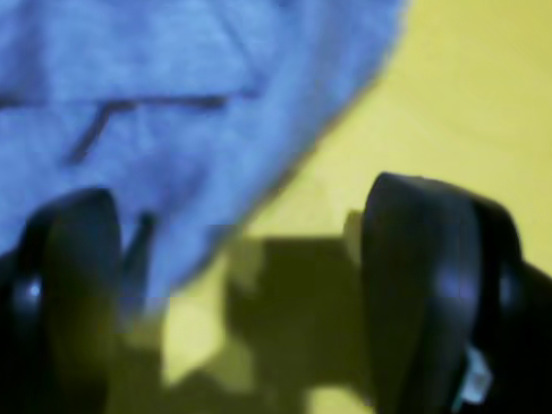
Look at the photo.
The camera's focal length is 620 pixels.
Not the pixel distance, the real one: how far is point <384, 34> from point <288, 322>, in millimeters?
approx 82 mm

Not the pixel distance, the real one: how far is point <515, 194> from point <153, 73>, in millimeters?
approx 105 mm

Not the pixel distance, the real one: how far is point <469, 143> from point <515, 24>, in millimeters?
approx 38 mm

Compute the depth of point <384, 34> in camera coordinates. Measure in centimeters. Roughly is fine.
Approximately 17 cm.

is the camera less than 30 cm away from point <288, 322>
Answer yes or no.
Yes

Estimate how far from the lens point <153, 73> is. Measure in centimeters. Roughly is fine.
Looks like 16 cm.

